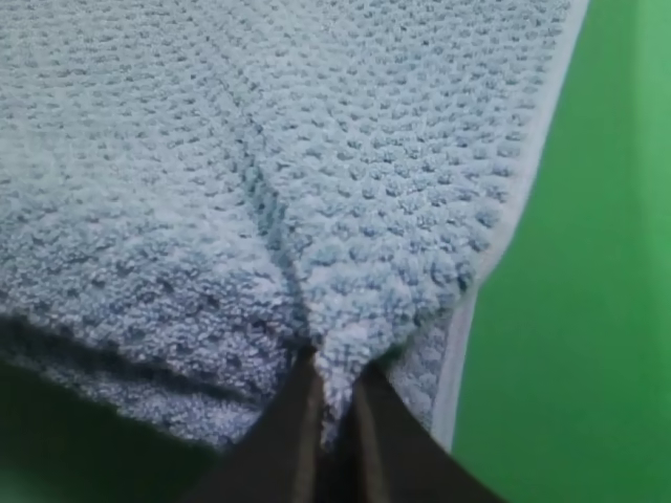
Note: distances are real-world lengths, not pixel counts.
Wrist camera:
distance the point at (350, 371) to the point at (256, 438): 0.028 meters
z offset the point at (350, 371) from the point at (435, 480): 0.033 meters
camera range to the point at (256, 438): 0.082 meters
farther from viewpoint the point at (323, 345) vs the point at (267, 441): the point at (323, 345)
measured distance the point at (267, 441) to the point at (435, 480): 0.026 meters
